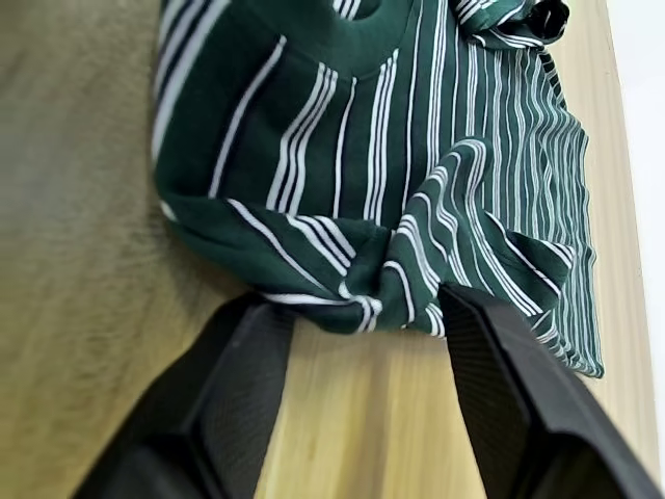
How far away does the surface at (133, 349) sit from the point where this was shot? 7.0 cm or so.
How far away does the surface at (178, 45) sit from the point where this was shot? 7.2 cm or so.
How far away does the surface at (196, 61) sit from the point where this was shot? 7.3 cm or so.
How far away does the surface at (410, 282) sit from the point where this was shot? 11.0 cm or so.
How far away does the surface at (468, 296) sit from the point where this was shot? 7.9 cm or so.
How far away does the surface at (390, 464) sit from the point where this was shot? 12.6 cm or so.
